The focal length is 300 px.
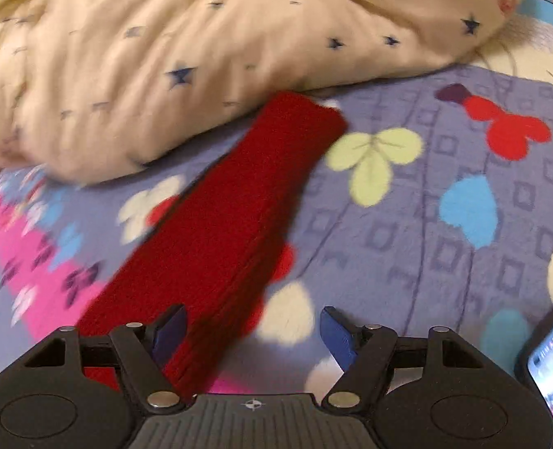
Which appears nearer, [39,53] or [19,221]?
[39,53]

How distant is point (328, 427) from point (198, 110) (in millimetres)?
251

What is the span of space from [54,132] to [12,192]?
592 millimetres

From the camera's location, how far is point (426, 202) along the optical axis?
16.7cm

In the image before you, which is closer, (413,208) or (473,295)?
(473,295)

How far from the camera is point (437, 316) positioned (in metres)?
0.133

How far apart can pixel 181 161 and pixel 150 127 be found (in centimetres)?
5.3

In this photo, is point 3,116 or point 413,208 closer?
point 413,208

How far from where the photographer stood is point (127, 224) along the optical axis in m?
0.278

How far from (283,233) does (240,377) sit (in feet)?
0.297

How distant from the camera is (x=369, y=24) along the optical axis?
7.87 inches

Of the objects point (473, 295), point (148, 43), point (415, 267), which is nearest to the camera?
point (473, 295)

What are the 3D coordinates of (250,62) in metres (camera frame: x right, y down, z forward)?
(-0.018, -0.127, 0.215)

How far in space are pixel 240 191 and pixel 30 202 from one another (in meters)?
0.537

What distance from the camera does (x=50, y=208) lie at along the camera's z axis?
40.0cm

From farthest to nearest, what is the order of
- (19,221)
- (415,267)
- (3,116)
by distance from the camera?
(19,221), (3,116), (415,267)

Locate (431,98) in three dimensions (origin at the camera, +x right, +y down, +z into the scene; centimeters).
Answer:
(12.4, -10.0, 20.7)

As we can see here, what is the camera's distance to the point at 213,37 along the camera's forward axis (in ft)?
0.662

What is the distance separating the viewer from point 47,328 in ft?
0.805

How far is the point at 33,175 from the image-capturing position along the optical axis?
1.828ft

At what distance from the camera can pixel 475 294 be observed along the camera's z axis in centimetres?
13.0

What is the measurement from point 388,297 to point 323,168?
103 millimetres

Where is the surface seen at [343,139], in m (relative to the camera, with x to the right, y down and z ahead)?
(0.050, -0.063, 0.219)
